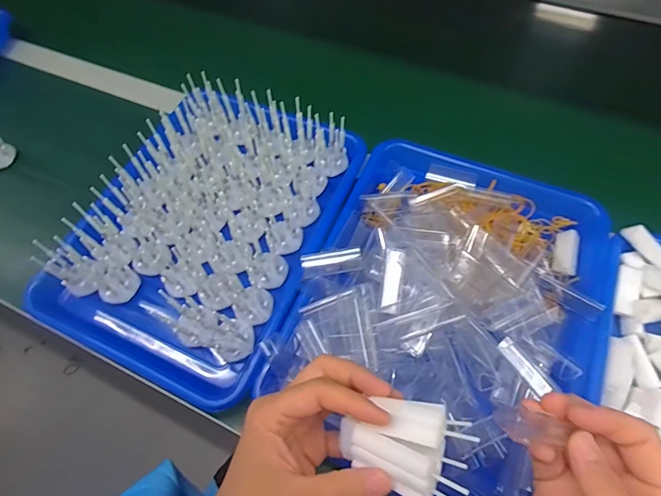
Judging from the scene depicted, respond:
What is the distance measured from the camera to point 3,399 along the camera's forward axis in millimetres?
1172

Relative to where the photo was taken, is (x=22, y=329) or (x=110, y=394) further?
(x=110, y=394)

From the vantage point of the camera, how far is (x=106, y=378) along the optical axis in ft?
4.375

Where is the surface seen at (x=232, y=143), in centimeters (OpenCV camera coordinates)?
(-11.7, -12.4, 46.9)

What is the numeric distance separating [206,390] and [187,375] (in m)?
0.024

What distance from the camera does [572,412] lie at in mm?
226

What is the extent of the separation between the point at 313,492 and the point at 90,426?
1495mm

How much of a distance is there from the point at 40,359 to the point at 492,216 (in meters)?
1.353

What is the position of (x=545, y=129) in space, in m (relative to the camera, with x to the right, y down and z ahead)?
(0.666, -0.369, 1.282)

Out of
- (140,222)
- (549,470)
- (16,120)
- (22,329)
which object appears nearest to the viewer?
(549,470)

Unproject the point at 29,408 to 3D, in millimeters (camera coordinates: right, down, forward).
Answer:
(-958, 508, 1220)

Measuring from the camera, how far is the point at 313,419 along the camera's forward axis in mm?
265

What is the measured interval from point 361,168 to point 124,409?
55.40 inches

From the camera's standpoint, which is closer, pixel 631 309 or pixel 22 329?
pixel 631 309

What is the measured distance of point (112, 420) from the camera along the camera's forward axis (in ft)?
4.568

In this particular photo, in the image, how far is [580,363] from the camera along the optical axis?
1.142 feet

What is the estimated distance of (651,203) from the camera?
110.0 cm

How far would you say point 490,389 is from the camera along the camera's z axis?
0.342 metres

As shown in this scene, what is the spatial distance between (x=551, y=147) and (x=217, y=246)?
3.886ft

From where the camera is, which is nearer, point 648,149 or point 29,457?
point 648,149

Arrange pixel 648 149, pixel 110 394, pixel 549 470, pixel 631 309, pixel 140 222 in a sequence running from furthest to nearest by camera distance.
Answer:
pixel 110 394 → pixel 648 149 → pixel 140 222 → pixel 631 309 → pixel 549 470

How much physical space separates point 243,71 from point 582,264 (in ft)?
5.558

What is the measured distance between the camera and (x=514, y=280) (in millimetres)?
352
